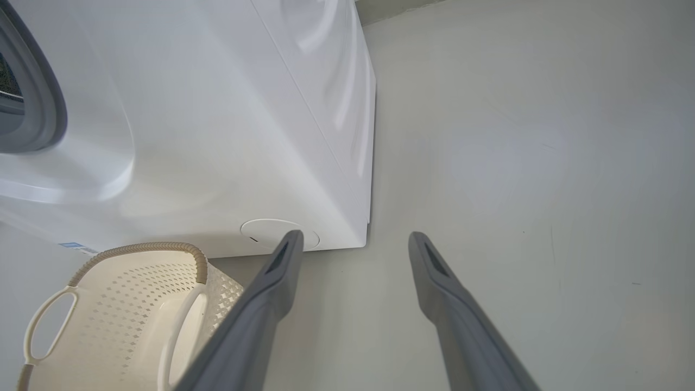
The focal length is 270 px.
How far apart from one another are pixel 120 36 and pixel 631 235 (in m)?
0.495

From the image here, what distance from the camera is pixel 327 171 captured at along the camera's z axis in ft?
0.909

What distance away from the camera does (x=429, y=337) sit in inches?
12.13

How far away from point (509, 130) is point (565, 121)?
7.8cm

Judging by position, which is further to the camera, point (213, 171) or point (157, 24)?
point (213, 171)

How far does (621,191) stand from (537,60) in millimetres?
300

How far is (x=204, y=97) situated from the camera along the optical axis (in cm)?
17.7

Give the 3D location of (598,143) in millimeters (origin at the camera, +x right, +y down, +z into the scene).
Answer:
(350, -72, 363)

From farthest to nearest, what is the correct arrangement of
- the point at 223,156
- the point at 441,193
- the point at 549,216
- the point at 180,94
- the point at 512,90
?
the point at 512,90, the point at 441,193, the point at 549,216, the point at 223,156, the point at 180,94

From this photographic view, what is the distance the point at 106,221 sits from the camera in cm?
36.1

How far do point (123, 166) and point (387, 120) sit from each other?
1.408ft

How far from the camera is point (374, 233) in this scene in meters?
0.408

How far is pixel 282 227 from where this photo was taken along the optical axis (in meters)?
0.339

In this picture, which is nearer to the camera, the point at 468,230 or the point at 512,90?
the point at 468,230

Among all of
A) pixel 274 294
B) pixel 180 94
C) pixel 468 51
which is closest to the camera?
pixel 274 294

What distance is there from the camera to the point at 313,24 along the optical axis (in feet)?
0.917

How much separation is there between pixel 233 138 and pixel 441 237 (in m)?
0.290

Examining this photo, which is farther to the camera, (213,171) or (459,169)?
(459,169)

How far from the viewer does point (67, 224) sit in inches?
14.98

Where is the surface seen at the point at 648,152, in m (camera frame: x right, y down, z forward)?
(0.394, -0.055, 0.332)

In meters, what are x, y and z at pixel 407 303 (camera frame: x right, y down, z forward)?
(0.074, 0.139, 0.337)

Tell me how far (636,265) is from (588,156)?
0.155m

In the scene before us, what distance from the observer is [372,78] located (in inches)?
22.68
